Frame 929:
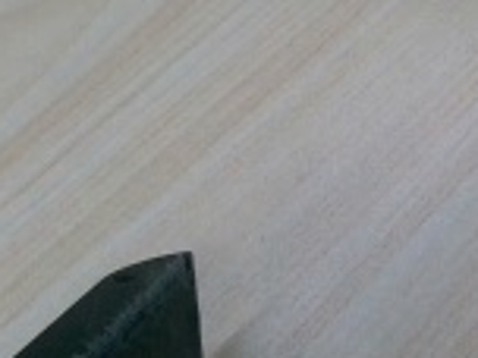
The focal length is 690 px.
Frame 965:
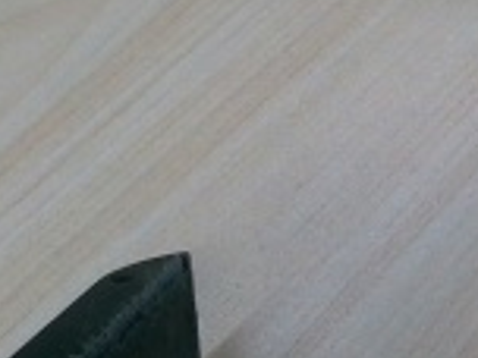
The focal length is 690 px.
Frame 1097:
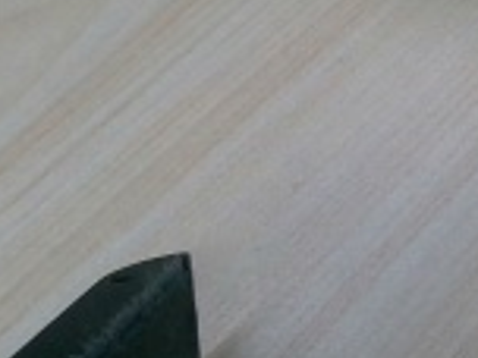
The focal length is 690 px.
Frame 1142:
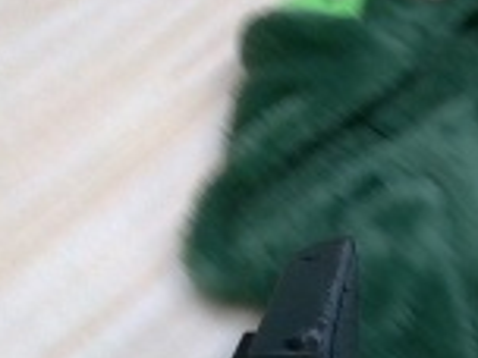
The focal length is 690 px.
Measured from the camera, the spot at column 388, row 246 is 6 inches away.
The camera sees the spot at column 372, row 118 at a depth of 8 inches.
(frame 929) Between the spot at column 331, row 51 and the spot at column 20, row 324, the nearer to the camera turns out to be the spot at column 20, row 324.
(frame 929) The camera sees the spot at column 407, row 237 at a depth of 4 inches.
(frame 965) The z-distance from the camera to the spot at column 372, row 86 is 5 inches.
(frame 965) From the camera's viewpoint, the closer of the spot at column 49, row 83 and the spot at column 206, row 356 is the spot at column 206, row 356.
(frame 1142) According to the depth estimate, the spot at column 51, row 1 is 12 inches from the camera.
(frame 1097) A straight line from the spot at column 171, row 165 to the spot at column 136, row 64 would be 1 inch long.
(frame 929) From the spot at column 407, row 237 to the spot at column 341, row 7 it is 2 inches.
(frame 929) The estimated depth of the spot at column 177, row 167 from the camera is 5 inches.
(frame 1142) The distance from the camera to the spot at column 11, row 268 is 9 inches.
